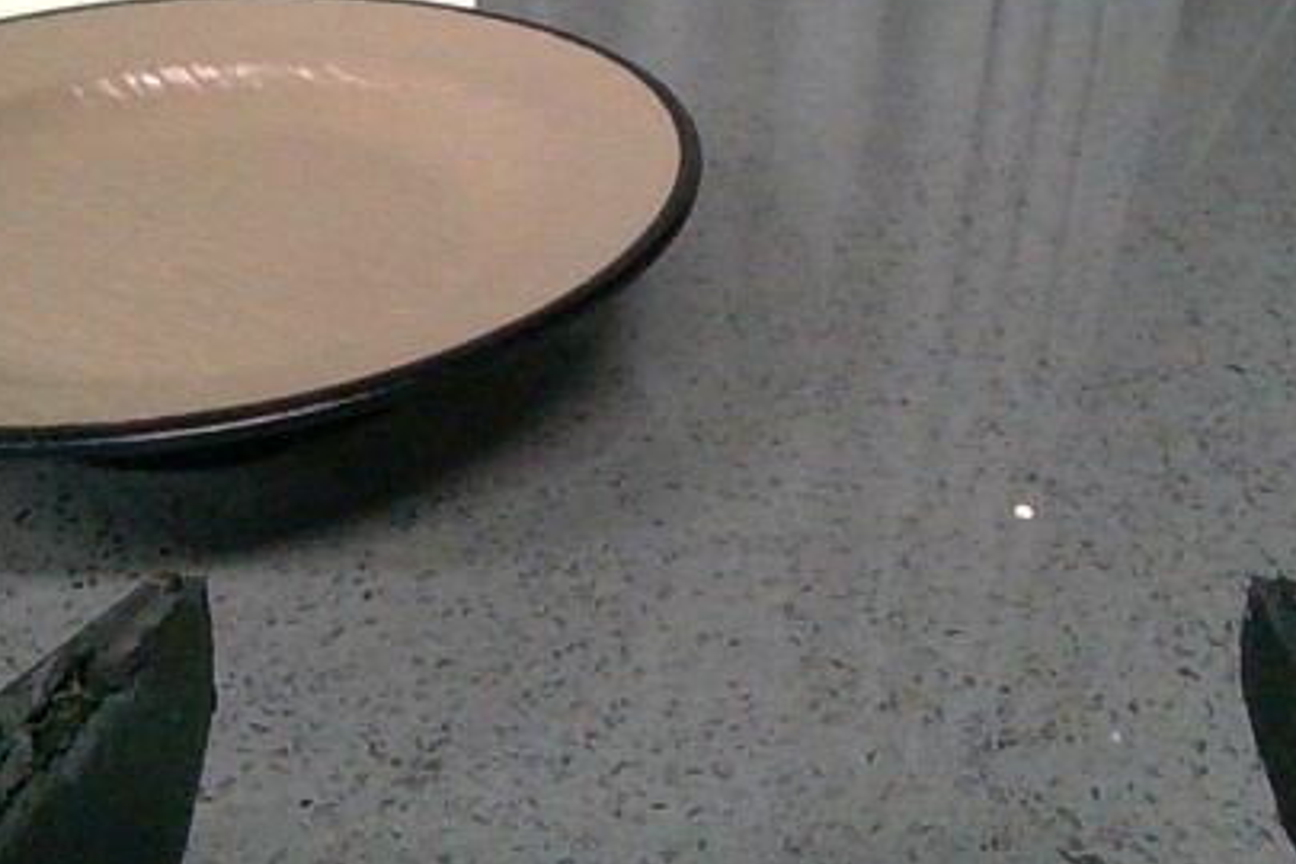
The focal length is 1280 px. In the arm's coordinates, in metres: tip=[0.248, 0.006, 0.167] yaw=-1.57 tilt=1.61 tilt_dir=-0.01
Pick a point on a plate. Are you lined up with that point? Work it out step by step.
Plate: at (145, 200)
Spot straight below the gripper: below the image
Error right in the image ≈ -0.122 m
Error up in the image ≈ 0.221 m
Image right, in the arm's axes = (cos(yaw), sin(yaw)) = (cos(-1.57), sin(-1.57)) = (0.001, -1.000)
Image up, in the arm's axes = (-sin(yaw), cos(yaw)) = (1.000, 0.001)
Move = error right · image right + error up · image up = -0.122 · (0.001, -1.000) + 0.221 · (1.000, 0.001) = (0.221, 0.122) m
Goal = tip + move = (0.248, 0.006) + (0.221, 0.122) = (0.469, 0.128) m
Distance to move = √(0.221² + 0.122²) = 0.252 m
Lined up (within 0.02 m)? 0.252 ≥ 0.02, so no
